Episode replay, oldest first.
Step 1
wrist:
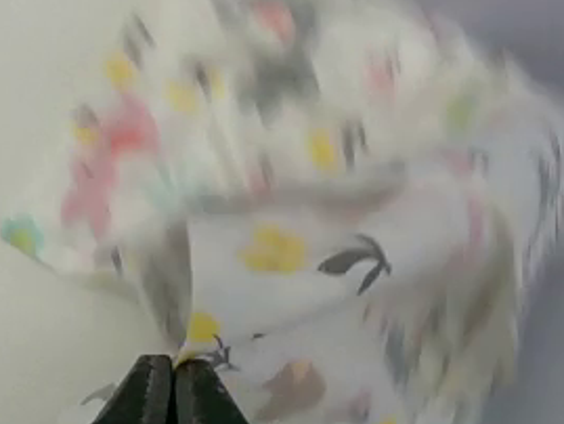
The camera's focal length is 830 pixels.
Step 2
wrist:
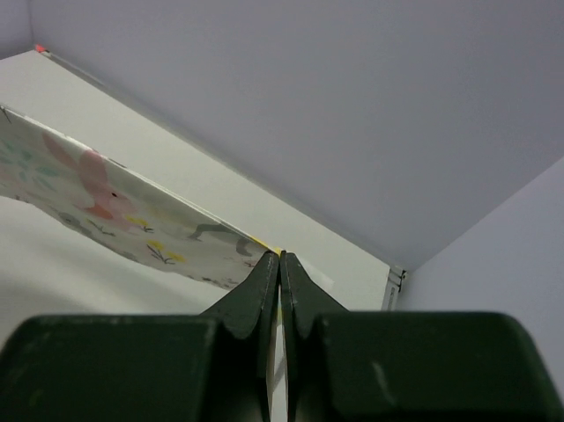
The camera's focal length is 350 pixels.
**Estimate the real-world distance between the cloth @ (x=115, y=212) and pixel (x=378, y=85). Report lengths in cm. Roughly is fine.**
60 centimeters

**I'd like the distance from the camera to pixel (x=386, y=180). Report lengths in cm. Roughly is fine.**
77 centimeters

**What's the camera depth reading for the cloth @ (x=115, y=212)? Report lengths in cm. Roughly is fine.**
18 centimeters

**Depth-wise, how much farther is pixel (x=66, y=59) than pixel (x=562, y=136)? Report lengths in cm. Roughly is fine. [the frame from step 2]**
33 centimeters

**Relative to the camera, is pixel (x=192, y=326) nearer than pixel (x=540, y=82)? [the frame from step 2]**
yes

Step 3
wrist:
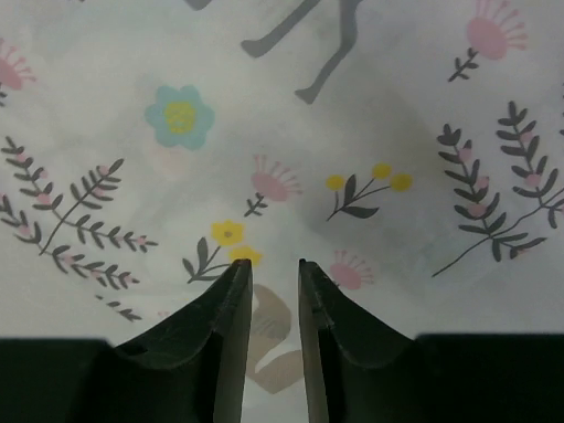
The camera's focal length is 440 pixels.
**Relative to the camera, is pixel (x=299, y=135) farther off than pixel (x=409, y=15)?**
yes

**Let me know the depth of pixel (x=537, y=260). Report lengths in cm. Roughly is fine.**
19 centimeters

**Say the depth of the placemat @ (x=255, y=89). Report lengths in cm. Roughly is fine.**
16 centimeters

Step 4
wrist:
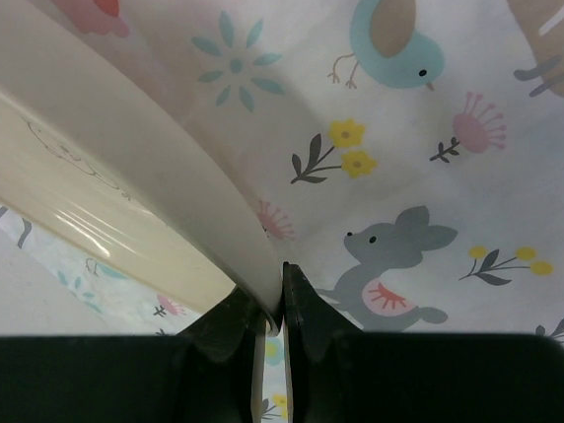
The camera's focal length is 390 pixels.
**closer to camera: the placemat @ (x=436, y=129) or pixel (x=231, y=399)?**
pixel (x=231, y=399)

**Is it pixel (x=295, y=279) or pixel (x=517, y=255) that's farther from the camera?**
pixel (x=517, y=255)

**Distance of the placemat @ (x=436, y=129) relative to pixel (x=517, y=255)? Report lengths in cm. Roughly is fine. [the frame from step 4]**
7 centimeters

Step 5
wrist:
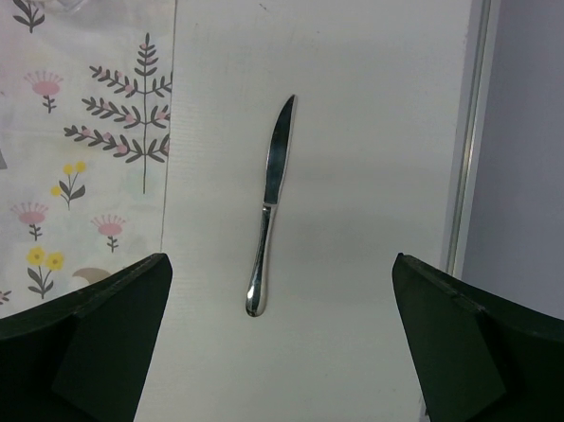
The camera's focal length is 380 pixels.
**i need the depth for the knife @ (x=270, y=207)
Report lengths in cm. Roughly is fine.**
31 centimeters

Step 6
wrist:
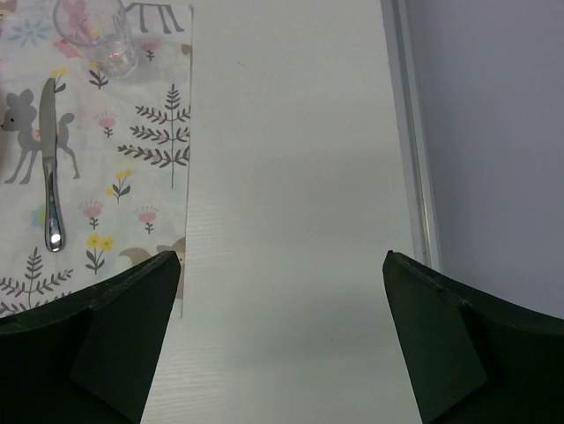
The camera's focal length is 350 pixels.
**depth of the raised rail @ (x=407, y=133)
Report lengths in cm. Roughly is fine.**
41 centimeters

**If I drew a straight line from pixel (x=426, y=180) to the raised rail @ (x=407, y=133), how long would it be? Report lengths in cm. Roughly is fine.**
6 centimeters

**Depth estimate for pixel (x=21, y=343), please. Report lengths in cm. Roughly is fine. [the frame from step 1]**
44 centimeters

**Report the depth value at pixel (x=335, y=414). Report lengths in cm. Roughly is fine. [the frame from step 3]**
7 centimeters

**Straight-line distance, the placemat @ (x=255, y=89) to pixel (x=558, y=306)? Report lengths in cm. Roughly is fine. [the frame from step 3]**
17 centimeters

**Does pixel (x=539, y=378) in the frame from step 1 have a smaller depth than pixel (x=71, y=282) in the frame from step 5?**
no

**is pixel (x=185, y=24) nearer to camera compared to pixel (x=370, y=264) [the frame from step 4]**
yes

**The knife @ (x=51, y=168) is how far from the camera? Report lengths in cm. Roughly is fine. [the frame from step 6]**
36 centimeters

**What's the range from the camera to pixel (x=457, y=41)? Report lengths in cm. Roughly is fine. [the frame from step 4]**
14 centimeters

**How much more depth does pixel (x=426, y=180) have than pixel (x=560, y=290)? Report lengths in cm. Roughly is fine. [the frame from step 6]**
12 centimeters

